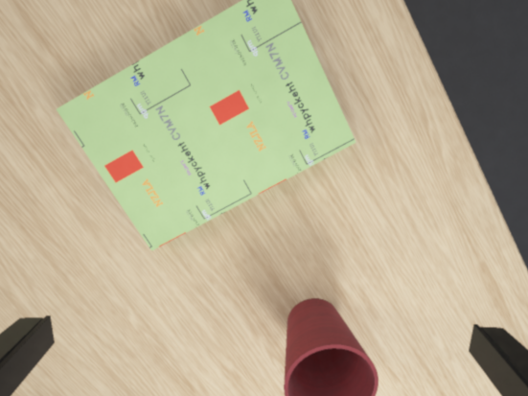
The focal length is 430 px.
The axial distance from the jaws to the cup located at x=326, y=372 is 231 mm.
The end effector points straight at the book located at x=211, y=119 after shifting 43 mm left and 30 mm up.
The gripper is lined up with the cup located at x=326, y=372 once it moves 52 mm right and 187 mm down.
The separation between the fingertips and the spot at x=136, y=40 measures 299 mm.
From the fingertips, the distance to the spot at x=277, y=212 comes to 277 mm.
